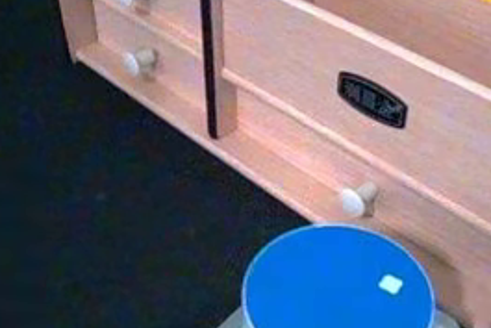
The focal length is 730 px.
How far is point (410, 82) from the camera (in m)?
0.238
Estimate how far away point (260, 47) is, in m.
0.286
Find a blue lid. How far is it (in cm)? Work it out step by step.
Position in the image: (339, 299)
Edge pixels: (243, 301), (434, 301)
Size in pixels = 434 - 243 = 191 px
True size ≈ 5.3 cm
Depth = focal length * true size / size in pixels = 730 * 5.3 / 191 = 20.3 cm
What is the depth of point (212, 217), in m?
0.304
